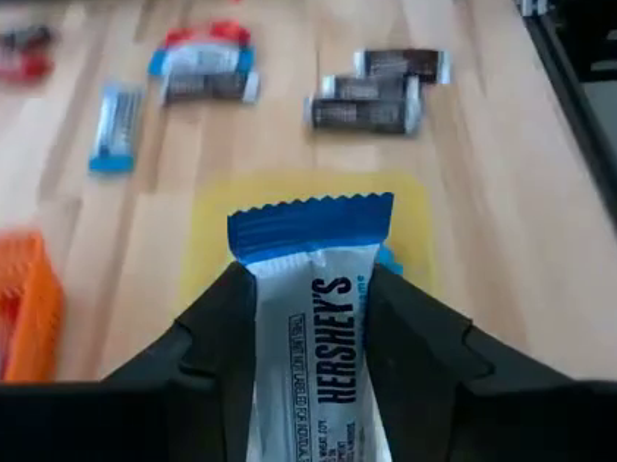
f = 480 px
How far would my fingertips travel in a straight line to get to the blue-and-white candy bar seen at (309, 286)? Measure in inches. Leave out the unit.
0.5

